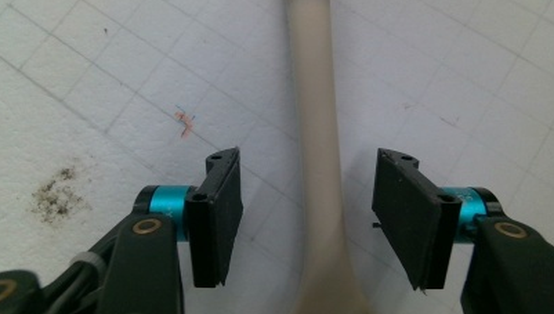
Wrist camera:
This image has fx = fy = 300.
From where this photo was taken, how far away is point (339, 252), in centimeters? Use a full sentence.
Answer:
From the viewpoint of this photo, point (339, 252) is 9.9cm away.
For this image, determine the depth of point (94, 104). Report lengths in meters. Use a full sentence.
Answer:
The z-distance from the camera to point (94, 104) is 0.122m.
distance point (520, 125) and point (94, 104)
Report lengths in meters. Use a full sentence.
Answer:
The estimated distance from point (94, 104) to point (520, 125) is 0.169m.
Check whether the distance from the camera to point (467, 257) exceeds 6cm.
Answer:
yes
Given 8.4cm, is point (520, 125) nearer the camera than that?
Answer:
no
